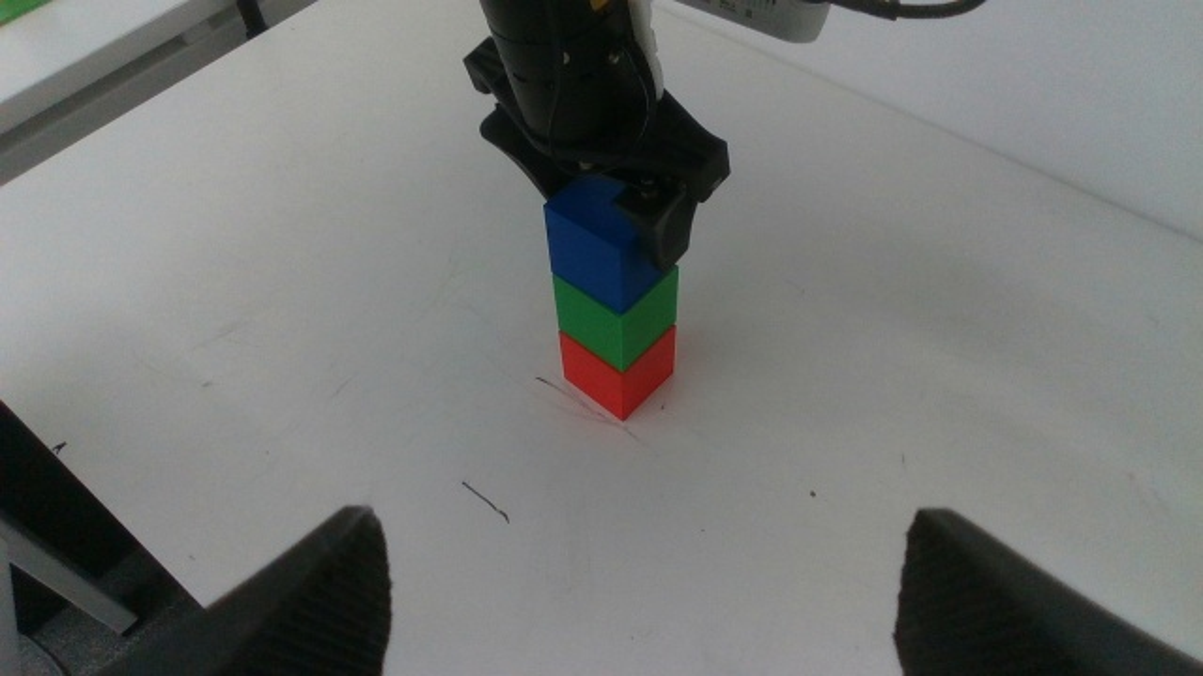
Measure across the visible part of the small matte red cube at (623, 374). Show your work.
Actual size ≈ 6.6 cm
Edge pixels: (566, 377), (671, 372)
Apparent size = √((671 - 566)² + (377 - 372)²) = 105 px
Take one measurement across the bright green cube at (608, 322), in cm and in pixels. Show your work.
Actual size ≈ 6.7 cm
Edge pixels: (558, 326), (675, 317)
Apparent size = √((675 - 558)² + (326 - 317)²) = 117 px
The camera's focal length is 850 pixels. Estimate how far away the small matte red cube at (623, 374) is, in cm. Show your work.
Distance from the camera = focal length · actual size / apparent size = 850 · 6.6 / 105 = 53.4 cm
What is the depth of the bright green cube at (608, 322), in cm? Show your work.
Distance from the camera = focal length · actual size / apparent size = 850 · 6.7 / 117 = 48.7 cm
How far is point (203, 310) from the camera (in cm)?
59.6
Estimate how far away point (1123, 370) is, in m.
0.532
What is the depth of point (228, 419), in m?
0.539
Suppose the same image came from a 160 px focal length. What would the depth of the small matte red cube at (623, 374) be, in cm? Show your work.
Distance from the camera = focal length · actual size / apparent size = 160 · 6.6 / 105 = 10.1 cm
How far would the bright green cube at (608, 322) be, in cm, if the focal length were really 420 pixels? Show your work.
Distance from the camera = focal length · actual size / apparent size = 420 · 6.7 / 117 = 24.1 cm
